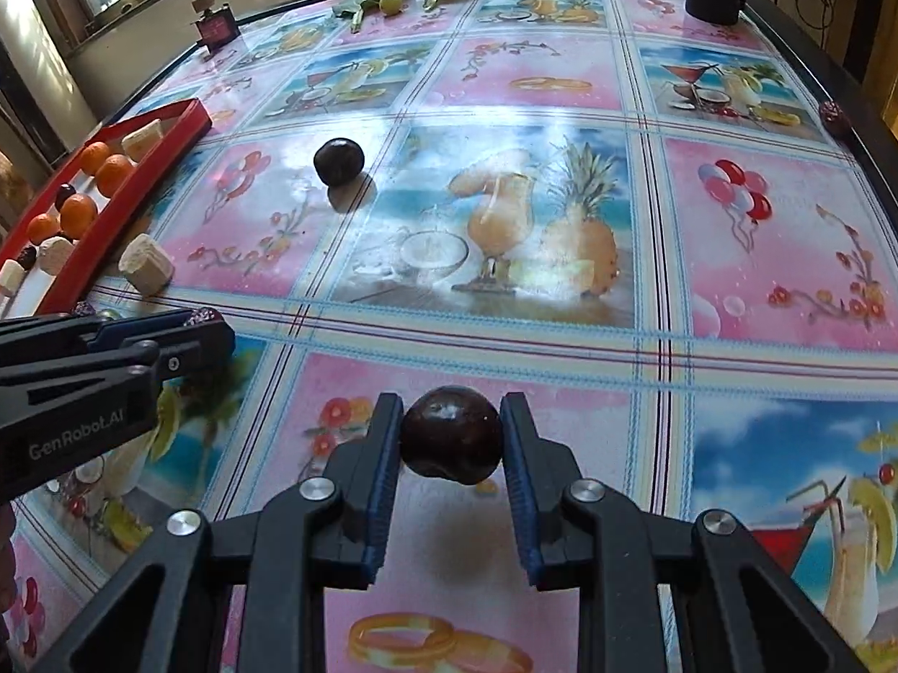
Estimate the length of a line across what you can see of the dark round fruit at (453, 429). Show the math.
True span ~ 2.4 cm
Edge pixels: (443, 479), (462, 386)
Span in the image = sqrt((462 - 443)**2 + (479 - 386)**2) = 95 px
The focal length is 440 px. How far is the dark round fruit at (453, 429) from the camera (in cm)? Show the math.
Depth = focal length * true span / span in the image = 440 * 2.4 / 95 = 11.1 cm
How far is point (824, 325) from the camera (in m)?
0.13
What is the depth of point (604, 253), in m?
0.17
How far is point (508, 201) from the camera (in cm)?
20.0
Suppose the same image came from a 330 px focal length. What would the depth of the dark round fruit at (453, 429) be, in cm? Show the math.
Depth = focal length * true span / span in the image = 330 * 2.4 / 95 = 8.3 cm
